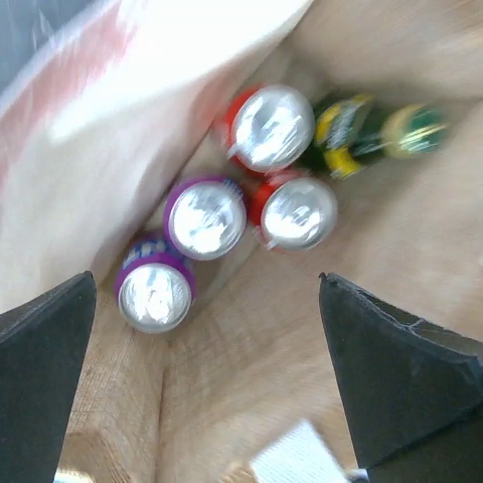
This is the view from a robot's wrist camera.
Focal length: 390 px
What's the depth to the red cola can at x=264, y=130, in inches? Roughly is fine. 11 in
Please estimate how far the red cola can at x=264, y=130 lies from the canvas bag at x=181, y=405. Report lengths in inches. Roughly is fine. 8 in
